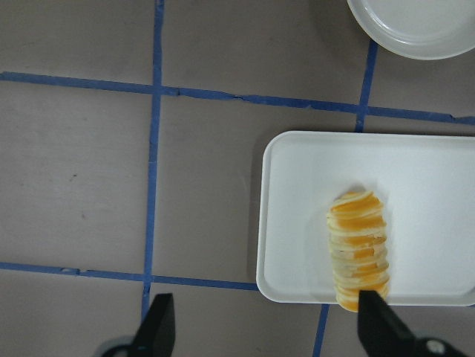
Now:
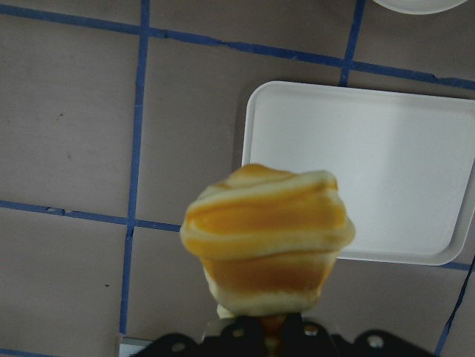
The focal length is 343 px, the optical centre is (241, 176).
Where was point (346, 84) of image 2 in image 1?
[363, 129]
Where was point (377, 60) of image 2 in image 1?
[392, 105]
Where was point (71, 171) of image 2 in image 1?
[86, 231]
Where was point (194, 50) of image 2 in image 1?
[206, 105]
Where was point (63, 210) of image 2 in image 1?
[78, 269]
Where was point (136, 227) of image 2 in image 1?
[153, 284]
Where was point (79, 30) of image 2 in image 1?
[91, 92]
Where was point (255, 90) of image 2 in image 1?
[271, 141]
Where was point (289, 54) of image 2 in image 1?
[302, 104]
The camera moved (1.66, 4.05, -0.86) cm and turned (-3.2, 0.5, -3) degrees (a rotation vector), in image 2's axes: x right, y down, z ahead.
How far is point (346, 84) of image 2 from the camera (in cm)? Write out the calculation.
In image 1: (363, 129)
Lens distortion: small
Corrected for the turn = (363, 129) rotated by (3.2, -0.5, 3) degrees = (363, 116)
Parallax in y = 116 - 84 = 32 px
Pixels from centre = 116 - 176 = -60 px
Depth = (focal length · move down - pixels from centre · move ahead) / parallax = (343 · 4.05 - (-60) · (-0.86)) / 32 = (1389.15 - 51.6) / 32 = 1337.55 / 32 = 41.8 cm
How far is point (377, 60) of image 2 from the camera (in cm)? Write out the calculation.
In image 1: (392, 105)
Lens distortion: small
Corrected for the turn = (392, 105) rotated by (3.2, -0.5, 3) degrees = (394, 93)
Parallax in y = 93 - 60 = 33 px
Pixels from centre = 93 - 176 = -83 px
Depth = (focal length · move down - pixels from centre · move ahead) / parallax = (343 · 4.05 - (-83) · (-0.86)) / 33 = (1389.15 - 71.38) / 33 = 1317.77 / 33 = 39.9 cm
